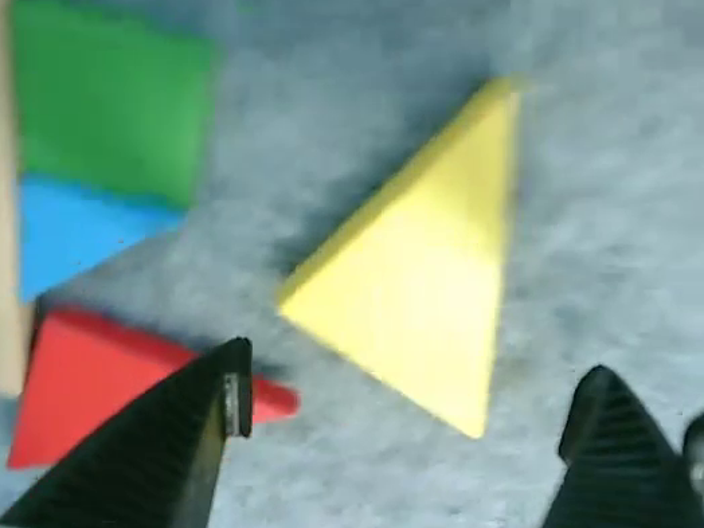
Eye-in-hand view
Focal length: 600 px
Q1. Moving sideways, through which edge could the red triangle at pixel (x=93, y=364) leave the frame only after the longer trip: right or left?
A1. right

Q2. After rotating the image 180 degrees, is the green square on the right or left of the yellow triangle at pixel (x=401, y=290)?
A2. right

Q3. Should a gripper that must stay clear of the green square avoid moving right from the yellow triangle at pixel (x=401, y=290), as seen by the camera?
A3. no

